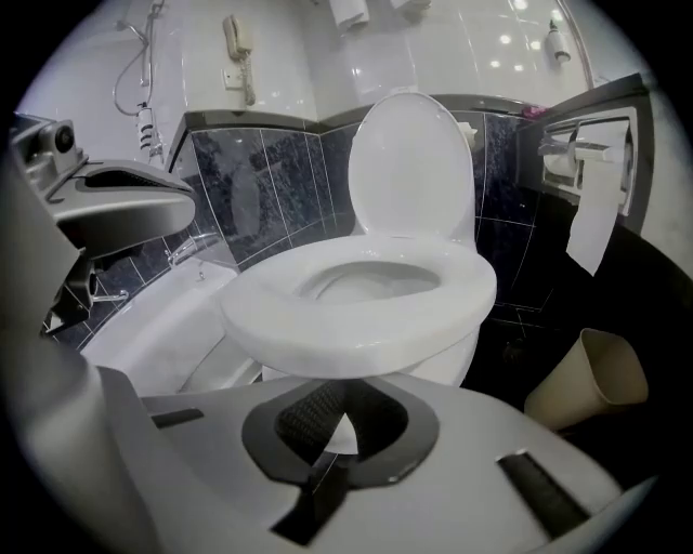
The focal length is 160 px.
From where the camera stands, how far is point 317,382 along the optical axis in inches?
3.22

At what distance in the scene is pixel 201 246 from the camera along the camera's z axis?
1.801ft

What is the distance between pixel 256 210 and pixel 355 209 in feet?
1.057

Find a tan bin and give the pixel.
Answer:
(586, 384)

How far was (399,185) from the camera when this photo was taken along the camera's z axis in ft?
1.363

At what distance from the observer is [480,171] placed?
17.16 inches

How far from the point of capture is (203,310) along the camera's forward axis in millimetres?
391

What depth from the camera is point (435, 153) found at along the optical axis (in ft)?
1.104

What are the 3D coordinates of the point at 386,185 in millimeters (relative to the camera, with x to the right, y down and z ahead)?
(111, -278, 432)

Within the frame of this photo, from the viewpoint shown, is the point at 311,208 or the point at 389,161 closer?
the point at 389,161

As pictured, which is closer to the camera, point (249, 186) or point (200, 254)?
point (249, 186)

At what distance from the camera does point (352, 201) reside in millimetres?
487

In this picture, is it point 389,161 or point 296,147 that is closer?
point 389,161

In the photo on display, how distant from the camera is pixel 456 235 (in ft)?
1.328

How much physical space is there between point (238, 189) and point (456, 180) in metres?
0.606

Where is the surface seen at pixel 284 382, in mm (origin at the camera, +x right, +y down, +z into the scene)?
(-35, 55, 78)

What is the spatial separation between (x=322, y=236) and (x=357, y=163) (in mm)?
413

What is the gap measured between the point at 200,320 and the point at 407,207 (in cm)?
68.9
